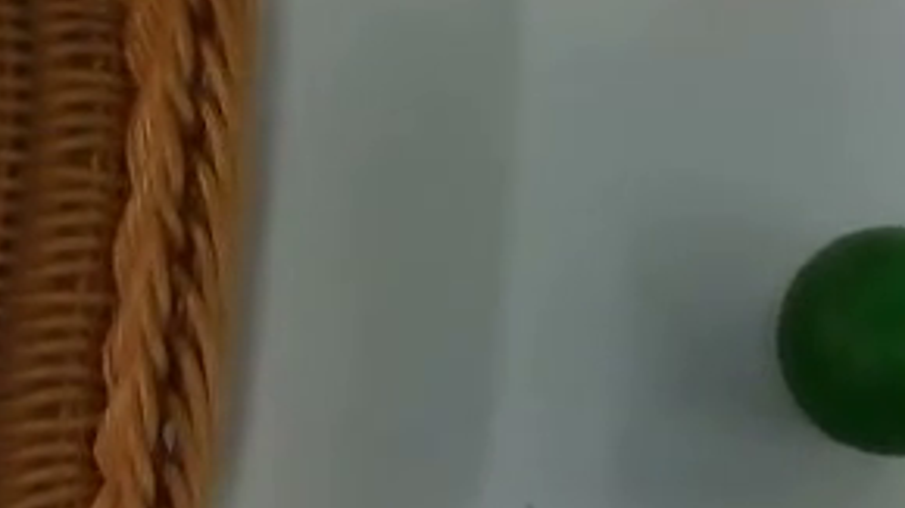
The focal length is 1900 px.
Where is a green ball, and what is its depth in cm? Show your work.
Location: (890, 325)
Endpoints: (894, 229), (894, 453)
Size in pixels = 453 - 229 = 224 px
Real size ≈ 4.3 cm
Distance from the camera = focal length · real size / size in pixels = 1900 · 4.3 / 224 = 36.5 cm
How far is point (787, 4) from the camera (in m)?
0.41
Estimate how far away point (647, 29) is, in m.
0.41
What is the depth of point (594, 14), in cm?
41.5
